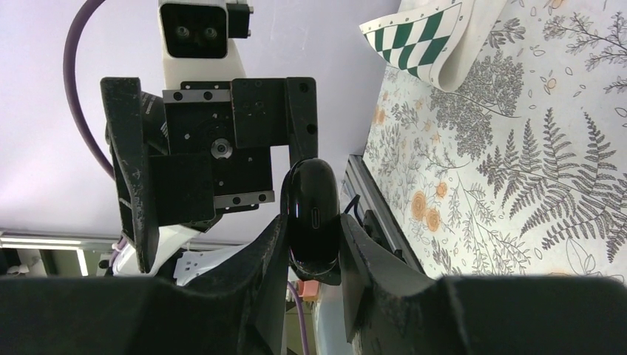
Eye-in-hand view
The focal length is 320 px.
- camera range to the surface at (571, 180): 0.22 m
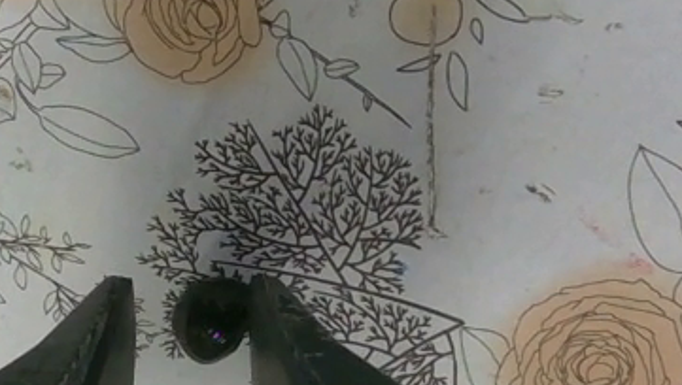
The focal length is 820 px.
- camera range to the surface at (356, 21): 0.15 m
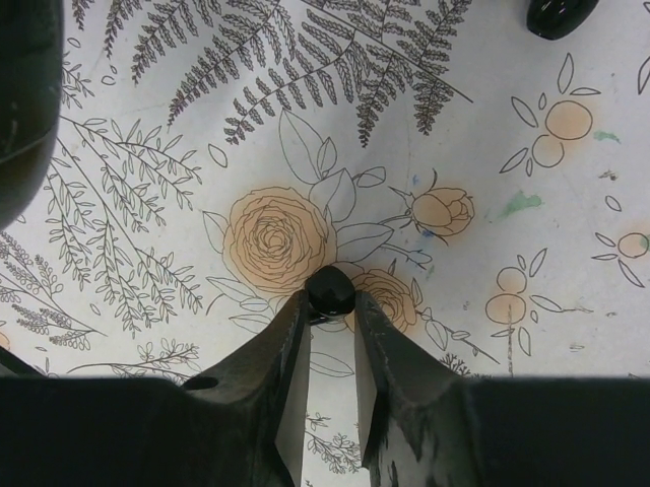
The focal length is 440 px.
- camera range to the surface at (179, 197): 0.16 m
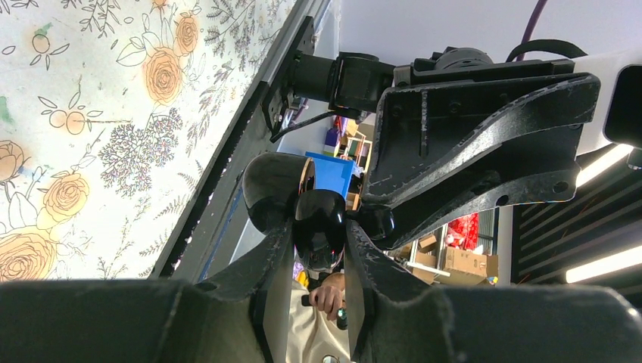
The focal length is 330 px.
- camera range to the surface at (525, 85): 0.16 m
